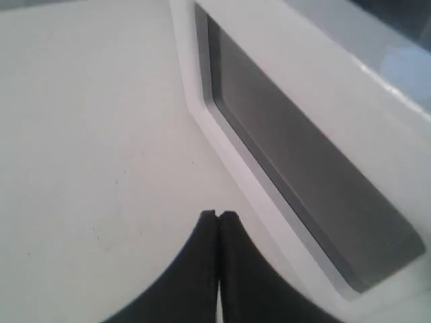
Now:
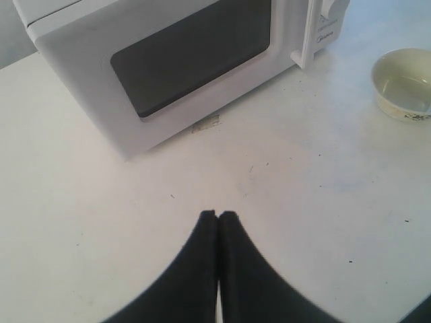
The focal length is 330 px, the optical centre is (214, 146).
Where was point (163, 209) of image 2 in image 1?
[223, 175]
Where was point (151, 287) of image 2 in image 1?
on the gripper
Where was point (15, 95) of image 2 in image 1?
[105, 13]
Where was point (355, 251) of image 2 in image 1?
out of view
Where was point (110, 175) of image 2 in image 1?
[175, 119]
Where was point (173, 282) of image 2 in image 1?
on the gripper
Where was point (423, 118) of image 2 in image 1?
out of view
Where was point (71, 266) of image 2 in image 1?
[100, 197]
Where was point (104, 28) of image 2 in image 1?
out of view
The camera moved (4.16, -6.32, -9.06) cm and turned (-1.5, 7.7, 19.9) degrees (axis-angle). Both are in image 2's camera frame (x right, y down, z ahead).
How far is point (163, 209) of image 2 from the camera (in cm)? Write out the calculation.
Match in image 1: (223, 175)
Lens distortion: small
Corrected for the turn = (223, 175) rotated by (1.5, -7.7, -19.9) degrees = (187, 169)
Disparity in y = 169 - 209 = -40 px
Pixels from centre = 169 - 146 = 23 px
Depth = (focal length * move down - pixels from centre * move ahead) / disparity = (330 * (-6.32) - 23 * (-9.06)) / (-40) = (-2085.6 - (-208.38)) / (-40) = -1877.22 / (-40) = 46.9 cm
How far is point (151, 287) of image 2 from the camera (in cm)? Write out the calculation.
Match in image 1: it moves with the camera, so can't triangulate
Depth ~ 7.1 cm
